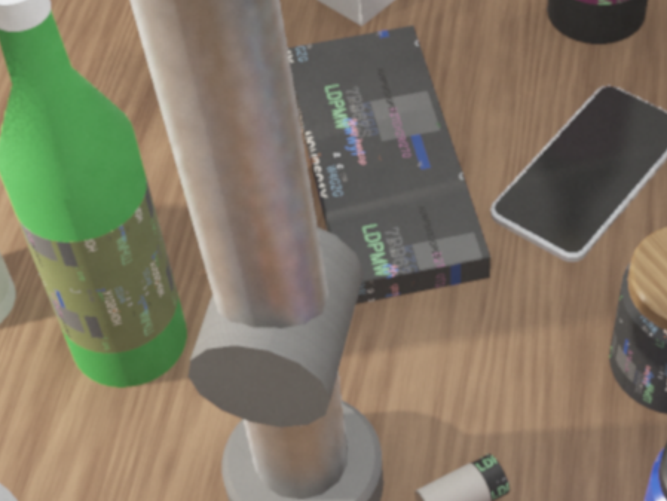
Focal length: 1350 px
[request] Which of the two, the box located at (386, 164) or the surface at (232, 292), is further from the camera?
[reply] The box located at (386, 164)
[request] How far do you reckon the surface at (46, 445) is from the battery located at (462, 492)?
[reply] About 26.2 centimetres
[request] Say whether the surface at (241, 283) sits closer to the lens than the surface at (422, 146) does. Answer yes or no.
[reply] Yes
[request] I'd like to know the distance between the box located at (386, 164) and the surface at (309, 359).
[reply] About 32.2 centimetres
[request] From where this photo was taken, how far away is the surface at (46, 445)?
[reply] About 84.2 centimetres
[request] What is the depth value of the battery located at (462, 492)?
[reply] About 77.5 centimetres
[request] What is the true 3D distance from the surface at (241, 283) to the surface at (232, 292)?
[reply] About 1.2 centimetres
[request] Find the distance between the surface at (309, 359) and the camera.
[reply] About 63.6 centimetres
